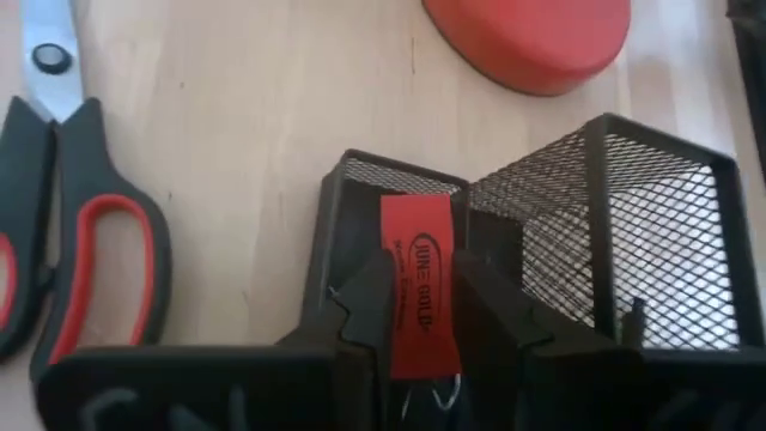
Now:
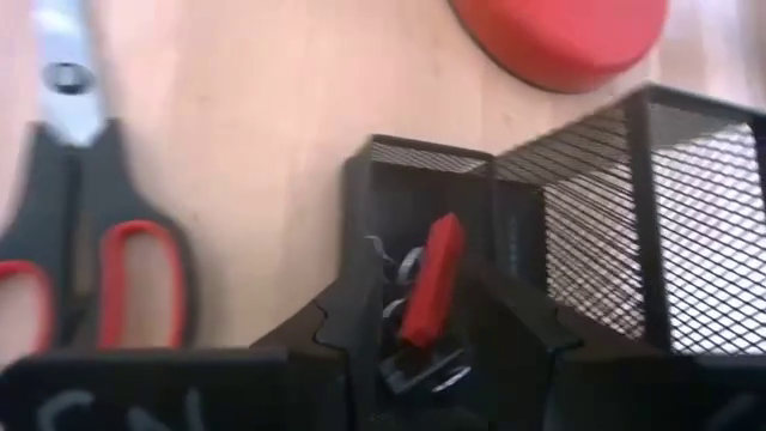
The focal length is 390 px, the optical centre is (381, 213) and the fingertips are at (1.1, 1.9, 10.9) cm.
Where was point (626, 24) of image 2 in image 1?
[593, 30]
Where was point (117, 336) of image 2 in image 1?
[85, 312]
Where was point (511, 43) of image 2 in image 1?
[485, 46]
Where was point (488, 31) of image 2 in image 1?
[463, 35]
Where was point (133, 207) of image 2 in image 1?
[109, 182]
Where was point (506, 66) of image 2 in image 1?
[481, 69]
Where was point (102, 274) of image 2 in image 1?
[72, 247]
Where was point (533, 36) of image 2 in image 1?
[505, 38]
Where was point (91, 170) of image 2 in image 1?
[68, 144]
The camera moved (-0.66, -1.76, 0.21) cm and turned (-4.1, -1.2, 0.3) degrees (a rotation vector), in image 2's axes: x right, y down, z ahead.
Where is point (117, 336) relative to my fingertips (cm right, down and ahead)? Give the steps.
Same point in image 1: (85, 312)
Lens distortion: small
With the camera's turn undone = (85, 312) rotated by (4.1, 1.2, -0.3) degrees = (102, 283)
Parallax in y = 283 − 336 = -53 px
Pixels from centre = 283 − 213 = 70 px
Depth = (focal length × move down − pixels from centre × move ahead) ÷ parallax = (390 × (-1.76) − 70 × 0.21) ÷ (-53) = (-686.4 − 14.7) ÷ (-53) = -701.1 ÷ (-53) = 13.2 cm
Right of the camera ≈ -9.1 cm
Down from the camera ≈ 4.2 cm
Offset = (right, down, depth) − fingertips = (-9.1, 4.2, 13.2) − (1.1, 1.9, 10.9) = (-10.2, 2.3, 2.3) cm
Between the fingers? no
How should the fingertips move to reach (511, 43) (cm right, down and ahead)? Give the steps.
Same point in image 1: (485, 46)
Lens distortion: small
With the camera's turn undone = (485, 46) rotated by (4.1, 1.2, -0.3) degrees = (497, 10)
Parallax in y = 10 − 43 = -33 px
Pixels from centre = 10 − 213 = -203 px
Depth = (focal length × move down − pixels from centre × move ahead) ÷ parallax = (390 × (-1.76) − (-203) × 0.21) ÷ (-33) = (-686.4 − (-42.63)) ÷ (-33) = -643.77 ÷ (-33) = 19.5 cm
Right of the camera = (x − centre x) × depth ÷ focal length = (511 − 381) × 19.5 ÷ 390 = 6.5 cm
Down from the camera = (y − centre y) × depth ÷ focal length = (43 − 213) × 19.5 ÷ 390 = -8.5 cm
Offset = (right, down, depth) − fingertips = (6.5, -8.5, 19.5) − (1.1, 1.9, 10.9) = (5.4, -10.4, 8.6) cm
Between the fingers? no
